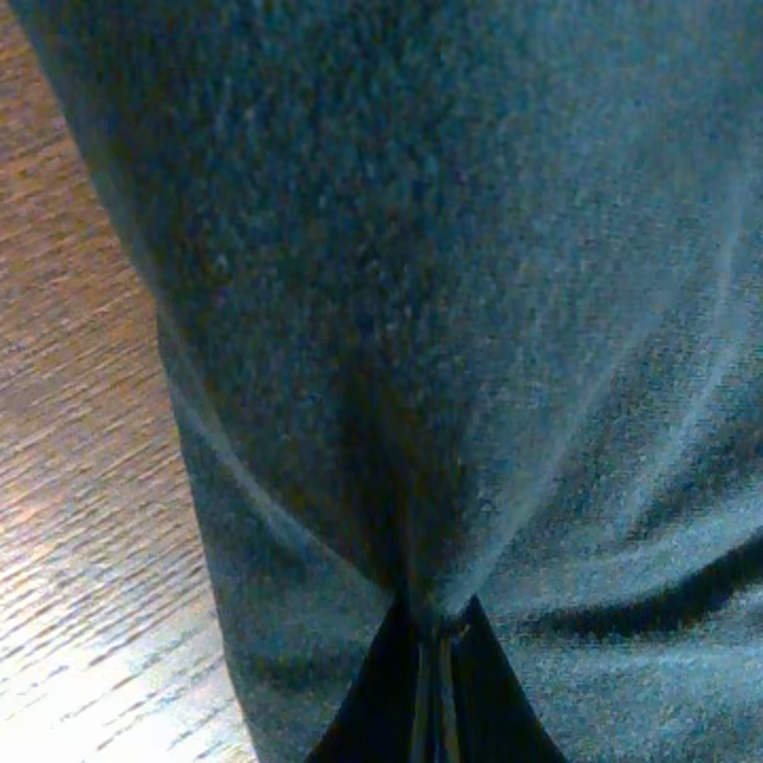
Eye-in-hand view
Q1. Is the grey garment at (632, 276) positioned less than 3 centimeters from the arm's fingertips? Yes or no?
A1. No.

